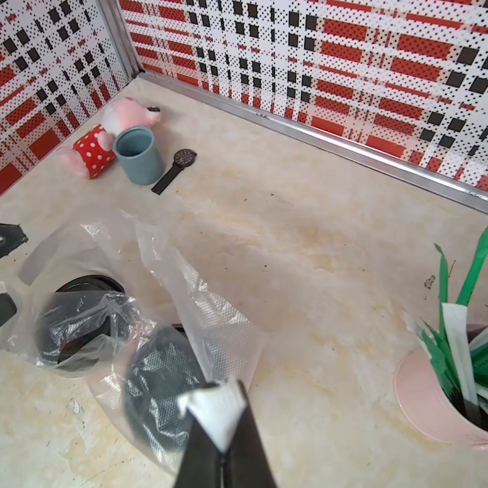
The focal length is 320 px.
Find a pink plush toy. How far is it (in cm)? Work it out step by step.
Pixel: (89, 157)
Edges: (69, 169), (142, 105)
Apparent span = √((142 − 69)² + (169 − 105)²) = 97 px
True span ≈ 17.6 cm
Distance from the camera = focal length × true span / apparent span = 320 × 17.6 / 97 = 58.1 cm
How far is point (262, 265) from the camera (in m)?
0.491
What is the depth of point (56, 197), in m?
0.619
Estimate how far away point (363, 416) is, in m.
0.374
